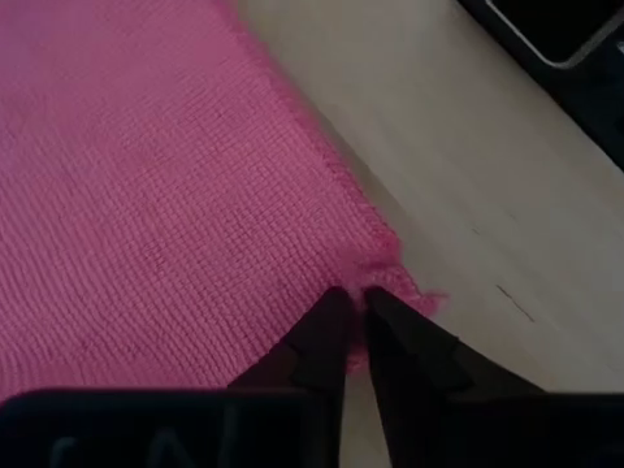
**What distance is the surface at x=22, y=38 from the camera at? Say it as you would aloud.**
Twelve centimetres.

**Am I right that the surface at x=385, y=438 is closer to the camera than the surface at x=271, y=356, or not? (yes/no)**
No.

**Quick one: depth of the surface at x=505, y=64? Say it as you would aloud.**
Eleven centimetres.

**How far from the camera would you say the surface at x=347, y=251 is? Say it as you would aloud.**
Eleven centimetres.

